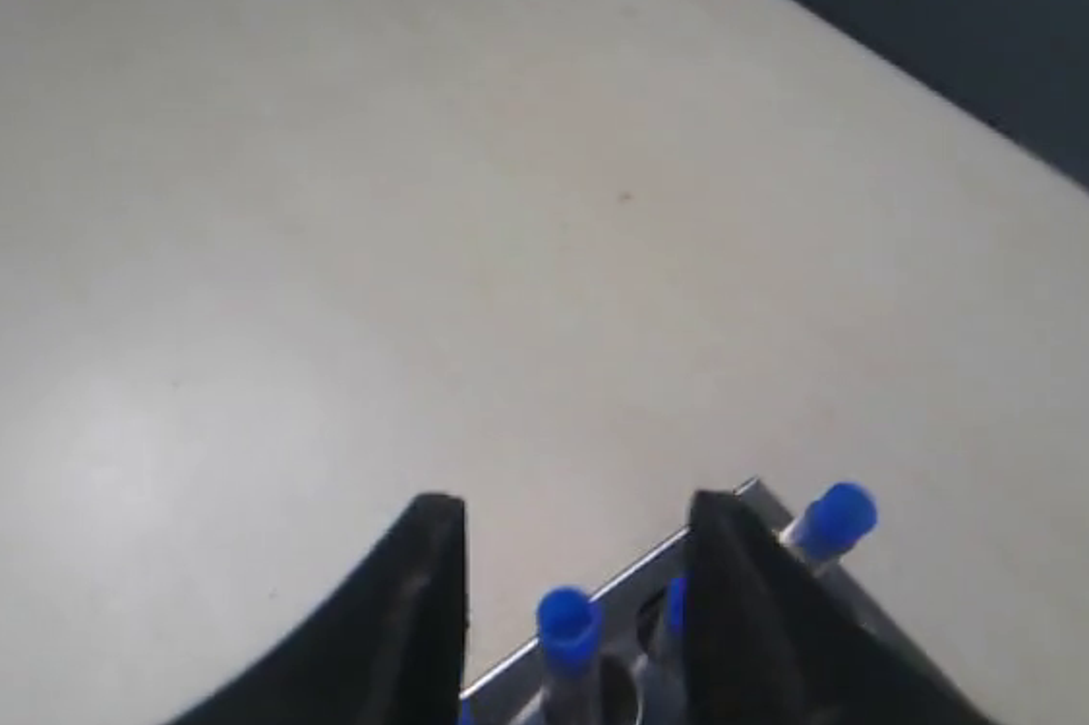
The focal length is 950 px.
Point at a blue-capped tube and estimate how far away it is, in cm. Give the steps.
Pixel: (567, 617)
Opposite edges: (543, 673), (597, 672)
Apparent span = √((597 − 543)² + (673 − 672)²) = 54 px
True span ≈ 1.1 cm
Depth = focal length × true span ÷ apparent span = 950 × 1.1 ÷ 54 = 19.4 cm
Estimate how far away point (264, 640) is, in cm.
29.7
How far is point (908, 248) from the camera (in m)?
0.44
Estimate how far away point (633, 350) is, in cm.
38.8
